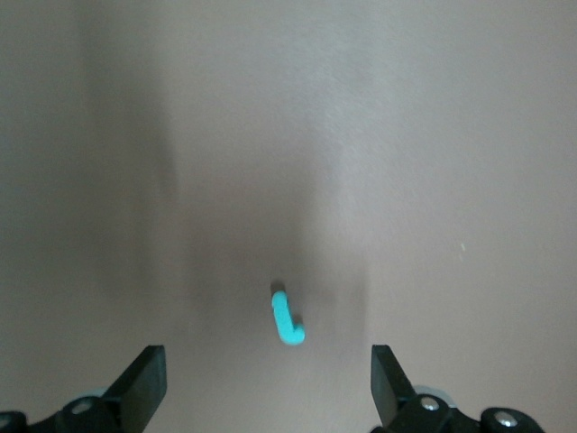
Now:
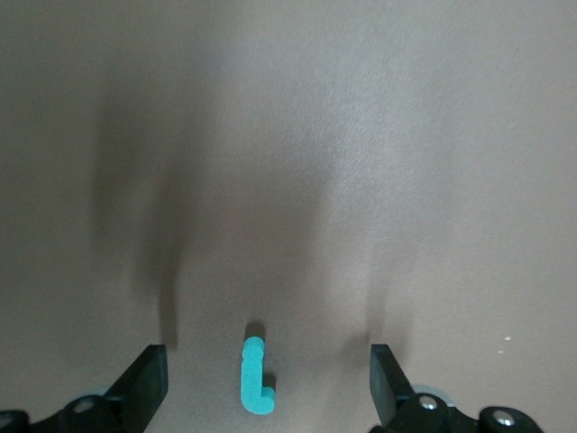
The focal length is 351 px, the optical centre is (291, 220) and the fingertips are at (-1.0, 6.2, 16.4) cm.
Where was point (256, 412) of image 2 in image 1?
[292, 343]
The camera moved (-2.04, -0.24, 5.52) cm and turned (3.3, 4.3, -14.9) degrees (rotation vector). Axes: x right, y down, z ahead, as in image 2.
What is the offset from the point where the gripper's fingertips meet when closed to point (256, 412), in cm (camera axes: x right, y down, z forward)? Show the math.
In image 1: (292, 343)
Lens distortion: small
With the camera's turn undone = (292, 343) rotated by (-3.3, -4.3, 14.9) degrees = (230, 359)
Shift in y = 359 - 412 = -53 px
Pixels from centre = 359 - 220 = 139 px
Depth = (focal length · move down - pixels from centre · move ahead) / shift = (351 · (-0.24) - 139 · 5.52) / (-53) = (-84.24 - 767.28) / (-53) = -851.52 / (-53) = 16.1 cm
Right of the camera = (x - centre x) · depth / focal length = (256 - 291) · 16.1 / 351 = -1.6 cm
Down from the camera = (y - centre y) · depth / focal length = (412 - 220) · 16.1 / 351 = 8.8 cm
Offset = (right, down, depth) - fingertips = (-1.6, 8.8, 16.1) - (-1.0, 6.2, 16.4) = (-0.6, 2.6, -0.3) cm
Would the fingertips close on that exact spot? no
